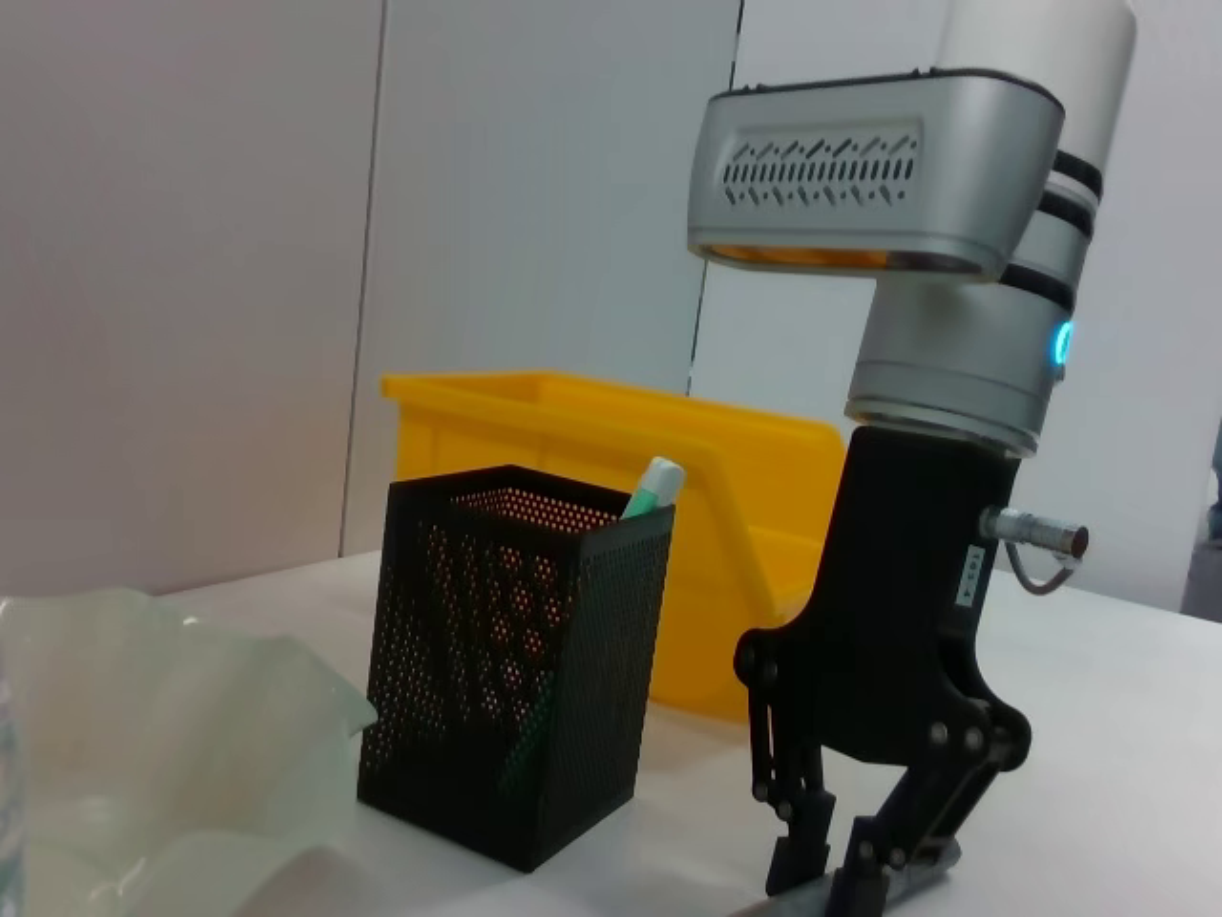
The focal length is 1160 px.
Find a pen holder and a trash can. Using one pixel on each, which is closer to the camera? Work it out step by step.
Pen holder: at (518, 660), depth: about 35.9 cm
Trash can: at (575, 449), depth: about 51.3 cm
Compare the depths: 35.9 < 51.3
Closer to the camera: pen holder
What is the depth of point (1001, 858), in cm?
41.5
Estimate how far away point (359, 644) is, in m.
0.55
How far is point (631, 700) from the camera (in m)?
0.41
